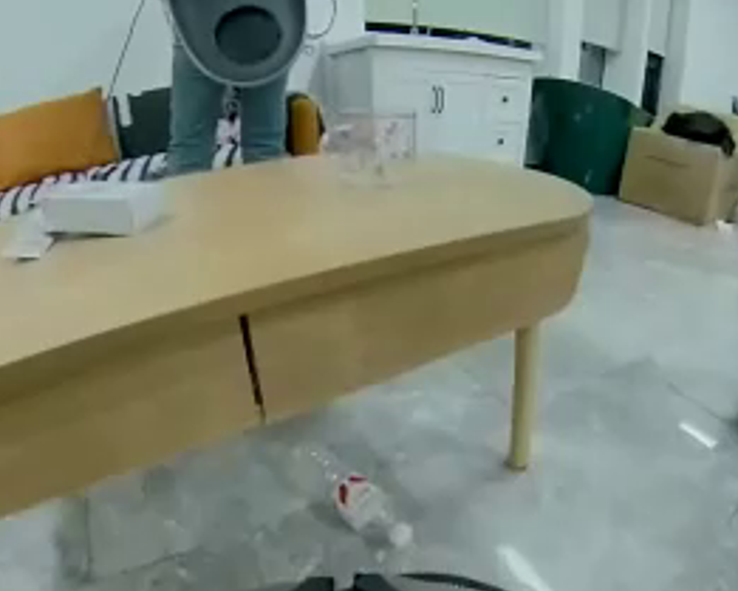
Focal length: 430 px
the crushed bottle at (360, 499) z-depth: 55.3 cm.
range to the point at (176, 354): 26.8 cm.
the bin at (583, 137) depth from viewpoint: 244.9 cm.
more distant: the point at (527, 12) or the point at (615, 465): The point at (527, 12).
the point at (637, 196) depth (from camera): 238.6 cm.
depth of the point at (230, 552): 52.4 cm.
